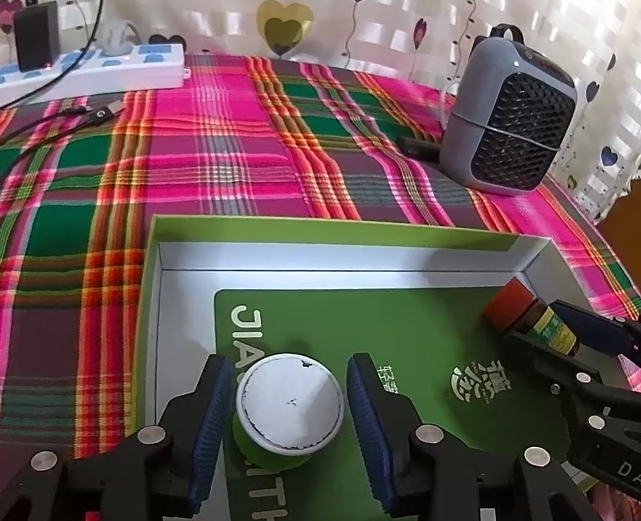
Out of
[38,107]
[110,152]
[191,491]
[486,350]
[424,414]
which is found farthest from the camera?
[38,107]

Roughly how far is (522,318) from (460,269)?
54mm

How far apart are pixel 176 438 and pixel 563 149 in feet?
2.618

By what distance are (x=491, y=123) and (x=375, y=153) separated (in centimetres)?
9.7

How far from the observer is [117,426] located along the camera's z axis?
0.111 metres

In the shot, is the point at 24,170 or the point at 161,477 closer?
the point at 161,477

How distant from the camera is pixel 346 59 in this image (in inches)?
17.27

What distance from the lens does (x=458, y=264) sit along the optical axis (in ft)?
0.686

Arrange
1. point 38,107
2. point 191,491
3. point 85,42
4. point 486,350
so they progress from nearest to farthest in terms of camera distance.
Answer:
point 191,491 < point 486,350 < point 38,107 < point 85,42

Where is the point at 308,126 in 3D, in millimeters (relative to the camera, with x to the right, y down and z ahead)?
(-8, -113, 297)

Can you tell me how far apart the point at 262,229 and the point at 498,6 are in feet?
1.662

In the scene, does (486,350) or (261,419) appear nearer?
(261,419)

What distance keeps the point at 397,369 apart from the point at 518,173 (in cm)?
21.8

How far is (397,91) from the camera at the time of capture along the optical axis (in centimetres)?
43.0

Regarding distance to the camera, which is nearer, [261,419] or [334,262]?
[261,419]

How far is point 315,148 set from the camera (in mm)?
274

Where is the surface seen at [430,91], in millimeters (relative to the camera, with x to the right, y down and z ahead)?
(162, -241, 475)

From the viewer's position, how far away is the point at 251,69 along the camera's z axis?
36.5 centimetres

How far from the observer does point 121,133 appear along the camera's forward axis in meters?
0.230

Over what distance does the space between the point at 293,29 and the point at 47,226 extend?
36.5 cm

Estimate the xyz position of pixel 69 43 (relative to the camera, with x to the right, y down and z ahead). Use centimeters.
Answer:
(-28.2, -25.7, 29.8)

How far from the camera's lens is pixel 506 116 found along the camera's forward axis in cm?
23.8

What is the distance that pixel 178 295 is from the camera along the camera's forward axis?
0.155m
